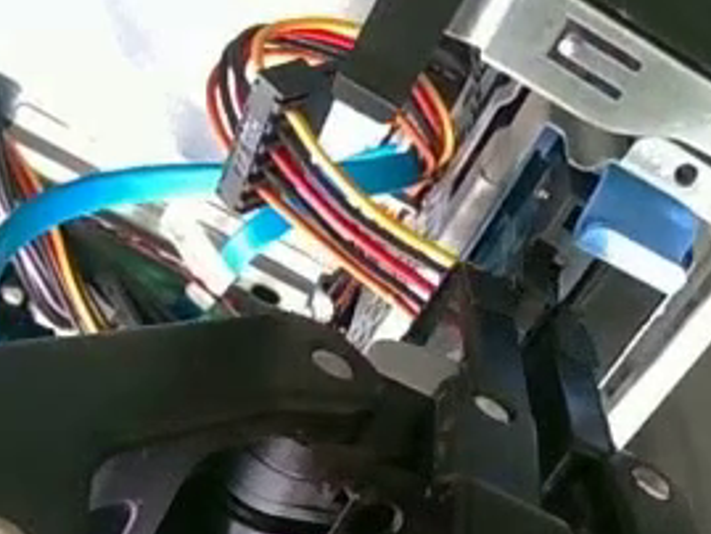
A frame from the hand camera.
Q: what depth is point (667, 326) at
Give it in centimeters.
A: 16.1
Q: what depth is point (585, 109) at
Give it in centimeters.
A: 13.3
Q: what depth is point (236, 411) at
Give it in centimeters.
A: 9.8
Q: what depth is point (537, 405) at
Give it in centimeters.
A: 14.1
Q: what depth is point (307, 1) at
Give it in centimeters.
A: 30.2
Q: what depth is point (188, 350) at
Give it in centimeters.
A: 10.2
